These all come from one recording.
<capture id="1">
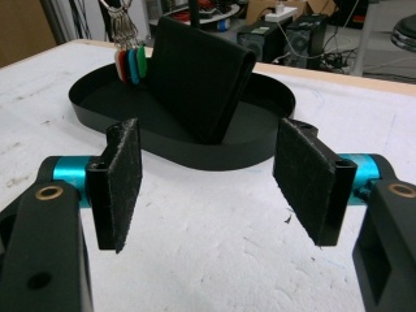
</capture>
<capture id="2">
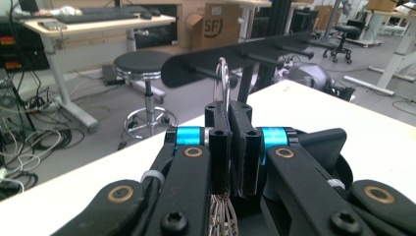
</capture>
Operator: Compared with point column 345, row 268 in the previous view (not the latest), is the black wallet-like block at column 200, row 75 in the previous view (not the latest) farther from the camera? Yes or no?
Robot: Yes.
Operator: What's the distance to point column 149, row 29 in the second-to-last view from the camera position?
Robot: 96.1 inches.
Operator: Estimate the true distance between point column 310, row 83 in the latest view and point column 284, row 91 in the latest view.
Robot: 54.1 inches.
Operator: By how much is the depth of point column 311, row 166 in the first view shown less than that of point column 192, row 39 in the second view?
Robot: 98.5 inches.
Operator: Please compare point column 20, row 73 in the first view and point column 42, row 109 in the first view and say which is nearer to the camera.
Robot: Point column 42, row 109 in the first view.
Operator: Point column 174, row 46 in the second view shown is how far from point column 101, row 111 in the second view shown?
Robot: 55.1 inches.
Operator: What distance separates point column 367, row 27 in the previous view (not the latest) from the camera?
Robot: 59.9 inches.
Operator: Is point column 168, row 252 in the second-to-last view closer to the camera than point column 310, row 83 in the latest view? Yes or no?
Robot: Yes.
